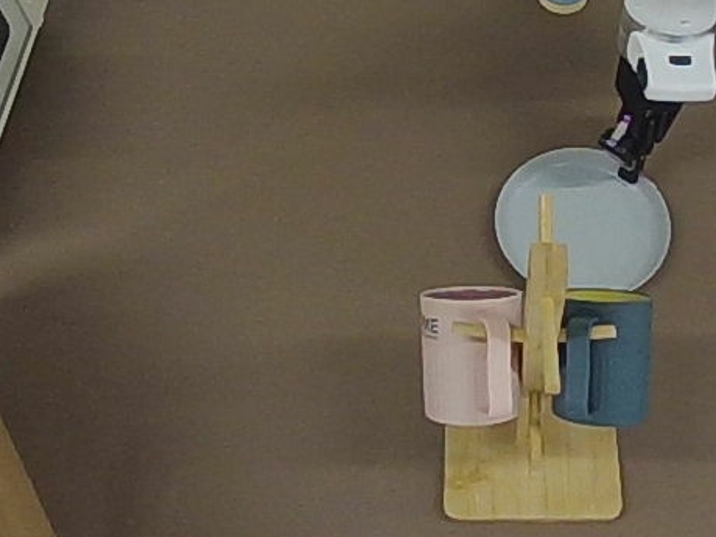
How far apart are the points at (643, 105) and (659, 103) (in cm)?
1.6
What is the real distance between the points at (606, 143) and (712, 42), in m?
0.152
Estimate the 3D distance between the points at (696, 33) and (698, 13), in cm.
2.2
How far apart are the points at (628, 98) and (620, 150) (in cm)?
5.3
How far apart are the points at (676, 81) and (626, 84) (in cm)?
8.8
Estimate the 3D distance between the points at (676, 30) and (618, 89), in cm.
10.9
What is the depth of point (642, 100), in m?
0.944
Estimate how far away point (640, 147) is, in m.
1.007
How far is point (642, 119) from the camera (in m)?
0.972
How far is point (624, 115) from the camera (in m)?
0.970
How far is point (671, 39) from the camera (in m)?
0.881
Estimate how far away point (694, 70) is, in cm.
87.4
